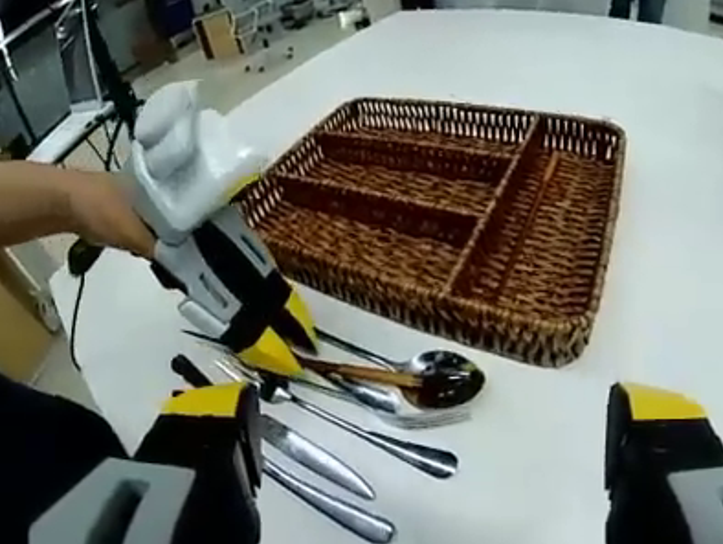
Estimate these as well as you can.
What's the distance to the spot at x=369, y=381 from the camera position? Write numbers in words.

twenty-eight centimetres

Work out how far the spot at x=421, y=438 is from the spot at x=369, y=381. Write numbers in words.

six centimetres

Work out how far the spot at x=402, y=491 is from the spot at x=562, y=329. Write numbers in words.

fourteen centimetres

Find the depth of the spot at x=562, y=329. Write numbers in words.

twenty centimetres

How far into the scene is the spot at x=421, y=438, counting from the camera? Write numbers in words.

twenty-four centimetres

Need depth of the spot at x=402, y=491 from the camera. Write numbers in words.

twenty-two centimetres

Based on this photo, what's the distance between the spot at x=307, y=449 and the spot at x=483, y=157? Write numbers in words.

thirty centimetres

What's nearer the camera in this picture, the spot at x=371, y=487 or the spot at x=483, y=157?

the spot at x=371, y=487

